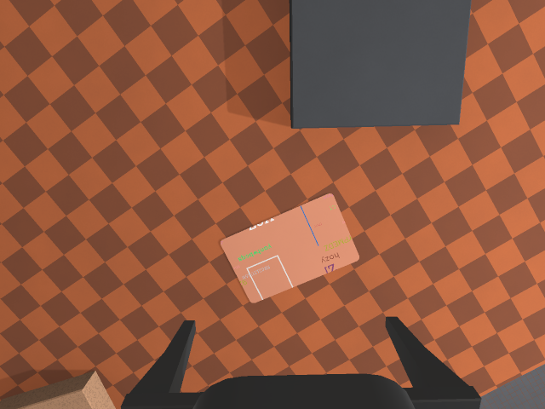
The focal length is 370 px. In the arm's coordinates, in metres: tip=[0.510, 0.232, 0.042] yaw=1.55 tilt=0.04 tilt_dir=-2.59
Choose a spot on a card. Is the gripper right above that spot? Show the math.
Card: pixel (290, 248)
Spot straight below the gripper: (284, 243)
Error right in the picture ≈ 0.004 m
Error up in the picture ≈ -0.003 m
Picture right, in the arm's axes = (cos(yaw), sin(yaw)) = (cos(1.55), sin(1.55)) = (0.021, 1.000)
Picture up, in the arm's axes = (-sin(yaw), cos(yaw)) = (-1.000, 0.021)
Move = error right * picture right + error up * picture up = 0.004 * (0.021, 1.000) + (-0.003) * (-1.000, 0.021) = (0.003, 0.004) m
Target = tip + move = (0.510, 0.232) + (0.003, 0.004) = (0.513, 0.236) m
Length of the move = sqrt(0.003^2 + 0.004^2) = 0.005 m
Lined up (within 0.02 m)? 0.005 < 0.02, so yes
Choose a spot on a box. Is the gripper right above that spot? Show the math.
Box: pixel (377, 62)
Spot straight below the gripper: (284, 243)
Error right in the picture ≈ 0.054 m
Error up in the picture ≈ 0.118 m
Picture right, in the arm's axes = (cos(yaw), sin(yaw)) = (cos(1.55), sin(1.55)) = (0.021, 1.000)
Picture up, in the arm's axes = (-sin(yaw), cos(yaw)) = (-1.000, 0.021)
Move = error right * picture right + error up * picture up = 0.054 * (0.021, 1.000) + 0.118 * (-1.000, 0.021) = (-0.117, 0.056) m
Target = tip + move = (0.510, 0.232) + (-0.117, 0.056) = (0.393, 0.288) m
Length of the move = sqrt((-0.117)^2 + 0.056^2) = 0.130 m
Lined up (within 0.02 m)? 0.130 >= 0.02, so no
